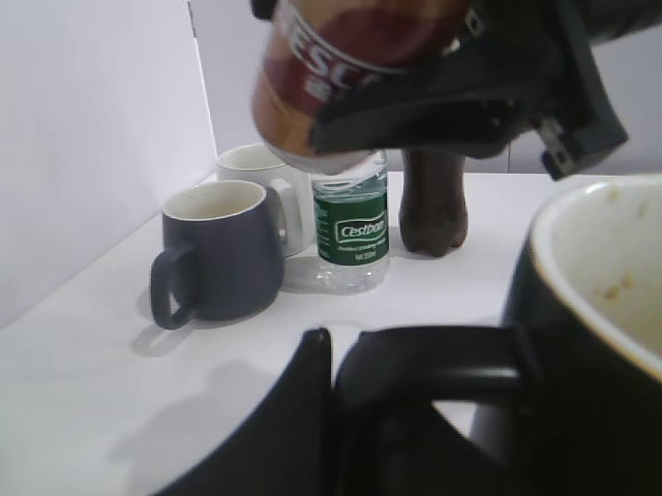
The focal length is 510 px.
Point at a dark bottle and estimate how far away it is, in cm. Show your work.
Location: (433, 202)
Edges: (401, 203), (464, 203)
Apparent span = 464 − 401 = 63 px
True span ≈ 5.3 cm
Depth = focal length × true span / apparent span = 510 × 5.3 / 63 = 42.9 cm
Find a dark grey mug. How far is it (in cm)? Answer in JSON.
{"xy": [223, 254], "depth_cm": 35.4}
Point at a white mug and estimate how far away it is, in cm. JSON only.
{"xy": [259, 164], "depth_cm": 46.9}
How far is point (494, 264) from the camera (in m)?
0.430
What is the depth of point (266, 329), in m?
0.368
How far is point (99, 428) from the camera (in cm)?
29.5
